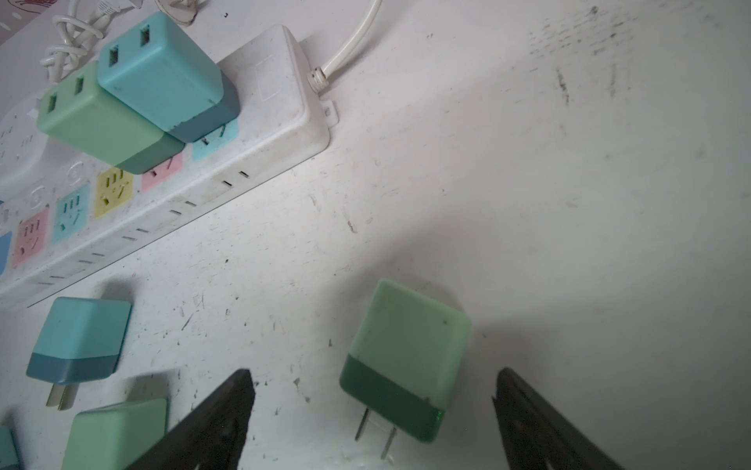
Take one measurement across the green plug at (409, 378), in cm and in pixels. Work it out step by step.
Real size ≈ 4.0 cm
Edges: (348, 353), (450, 395)
Size in pixels = √((450 − 348)² + (395 − 353)²) = 110 px
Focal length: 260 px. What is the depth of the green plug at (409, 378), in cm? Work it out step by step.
Depth = focal length × real size / size in pixels = 260 × 4.0 / 110 = 9.5 cm
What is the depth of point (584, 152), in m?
0.122
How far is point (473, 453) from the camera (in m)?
0.107
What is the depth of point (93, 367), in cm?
16.3
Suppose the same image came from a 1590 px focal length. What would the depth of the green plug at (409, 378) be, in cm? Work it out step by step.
Depth = focal length × real size / size in pixels = 1590 × 4.0 / 110 = 57.8 cm
